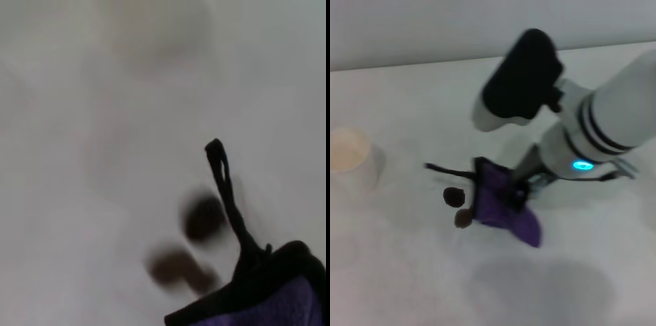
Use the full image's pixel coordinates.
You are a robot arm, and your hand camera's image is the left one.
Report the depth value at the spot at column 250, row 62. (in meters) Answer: Around 0.326 meters
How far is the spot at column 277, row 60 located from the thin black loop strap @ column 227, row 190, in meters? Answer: Around 0.110 meters
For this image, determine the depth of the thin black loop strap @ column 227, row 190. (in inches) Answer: Around 12.2 inches
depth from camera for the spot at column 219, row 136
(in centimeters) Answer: Around 32.1 centimeters
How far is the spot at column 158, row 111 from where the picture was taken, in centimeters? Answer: Around 32.6 centimeters
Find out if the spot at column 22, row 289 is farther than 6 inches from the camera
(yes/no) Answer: Yes
